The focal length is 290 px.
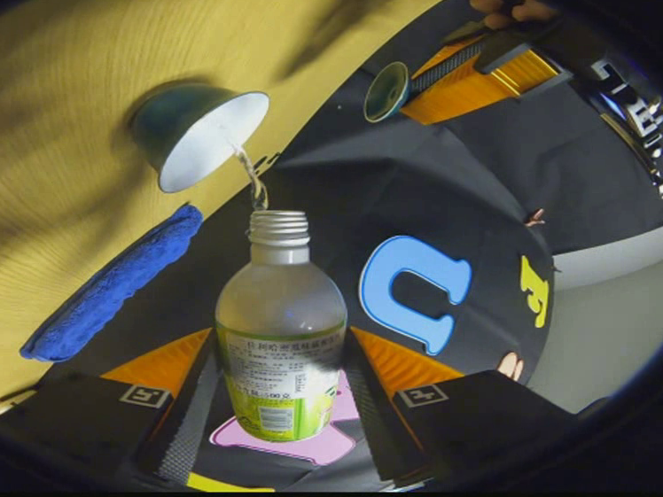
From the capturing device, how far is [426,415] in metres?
0.07

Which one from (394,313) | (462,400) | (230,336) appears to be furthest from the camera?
(394,313)

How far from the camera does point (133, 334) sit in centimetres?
35.3

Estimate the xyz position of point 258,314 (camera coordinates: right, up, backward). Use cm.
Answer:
(-2.9, -3.1, -11.2)

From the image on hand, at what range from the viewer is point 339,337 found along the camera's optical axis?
12.5cm

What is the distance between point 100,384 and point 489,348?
0.78 metres

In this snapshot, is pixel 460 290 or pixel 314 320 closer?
pixel 314 320

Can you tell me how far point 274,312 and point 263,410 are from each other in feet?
0.20

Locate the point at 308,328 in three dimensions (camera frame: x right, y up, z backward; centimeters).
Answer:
(-0.9, -3.8, -11.6)

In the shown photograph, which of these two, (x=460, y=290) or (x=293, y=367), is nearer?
(x=293, y=367)

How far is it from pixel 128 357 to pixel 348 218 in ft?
1.71

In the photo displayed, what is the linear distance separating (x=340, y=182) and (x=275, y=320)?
1.782 feet

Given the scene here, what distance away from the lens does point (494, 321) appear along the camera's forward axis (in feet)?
2.12

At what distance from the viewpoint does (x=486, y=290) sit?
2.223 ft

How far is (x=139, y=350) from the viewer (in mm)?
343

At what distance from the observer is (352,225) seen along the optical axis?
604mm

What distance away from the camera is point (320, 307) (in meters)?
0.12
